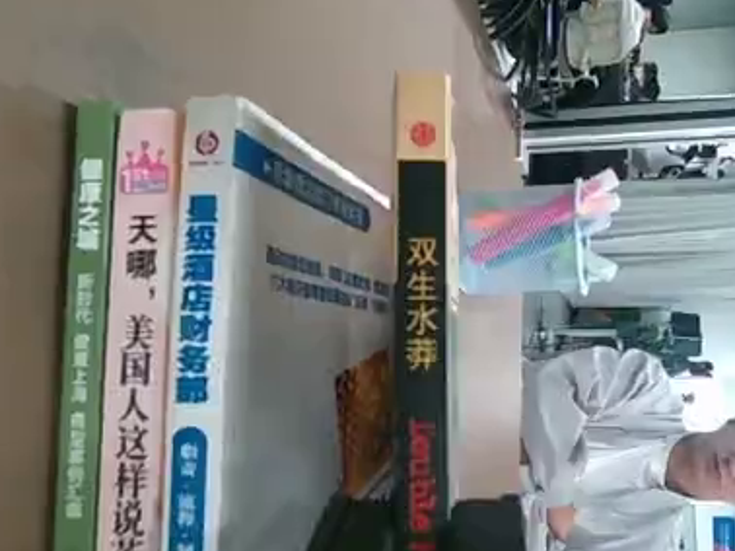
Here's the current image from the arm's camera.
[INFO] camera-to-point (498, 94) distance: 77.9 cm
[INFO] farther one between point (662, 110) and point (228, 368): point (662, 110)
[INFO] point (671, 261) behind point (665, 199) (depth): 78.6 cm
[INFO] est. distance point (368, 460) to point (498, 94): 59.4 cm
